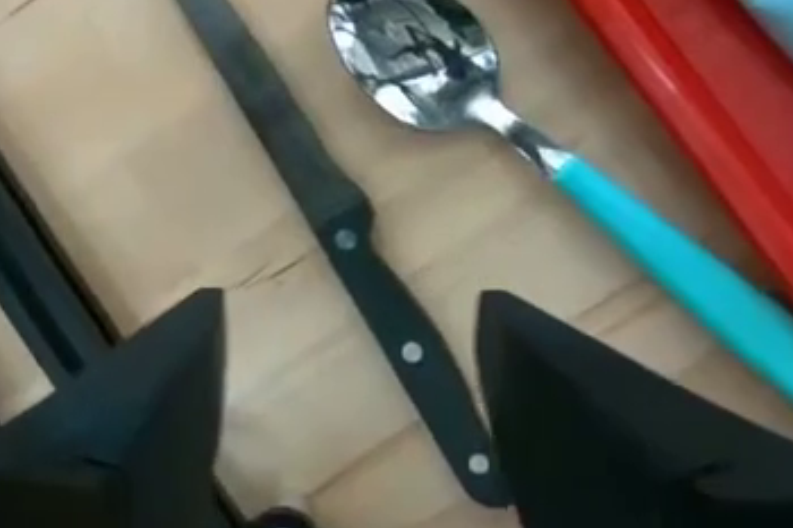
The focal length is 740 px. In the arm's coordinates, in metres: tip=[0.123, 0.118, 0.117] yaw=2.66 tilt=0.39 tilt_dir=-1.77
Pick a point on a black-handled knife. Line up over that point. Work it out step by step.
Black-handled knife: at (322, 218)
Where the gripper would land: (372, 271)
Error right in the image ≈ -0.015 m
Error up in the image ≈ 0.016 m
Image right, in the arm's axes = (cos(yaw), sin(yaw)) = (cos(2.66), sin(2.66)) = (-0.886, 0.463)
Image up, in the arm's axes = (-sin(yaw), cos(yaw)) = (-0.463, -0.886)
Move = error right × image right + error up × image up = -0.015 × (-0.886, 0.463) + 0.016 × (-0.463, -0.886) = (0.006, -0.021) m
Goal = tip + move = (0.123, 0.118) + (0.006, -0.021) = (0.129, 0.097) m
Length of the move = √(0.006² + (-0.021)²) = 0.022 m
Lined up before moving (within 0.02 m)? 0.022 ≥ 0.02, so no
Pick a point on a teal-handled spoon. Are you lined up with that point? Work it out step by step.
Teal-handled spoon: at (563, 171)
Where the gripper would land: (372, 271)
Error right in the image ≈ 0.057 m
Error up in the image ≈ 0.030 m
Image right, in the arm's axes = (cos(yaw), sin(yaw)) = (cos(2.66), sin(2.66)) = (-0.886, 0.463)
Image up, in the arm's axes = (-sin(yaw), cos(yaw)) = (-0.463, -0.886)
Move = error right × image right + error up × image up = 0.057 × (-0.886, 0.463) + 0.030 × (-0.463, -0.886) = (-0.064, 0.000) m
Goal = tip + move = (0.123, 0.118) + (-0.064, 0.000) = (0.059, 0.118) m
Length of the move = √((-0.064)² + 0.000²) = 0.064 m
Lined up (within 0.02 m)? 0.064 ≥ 0.02, so no
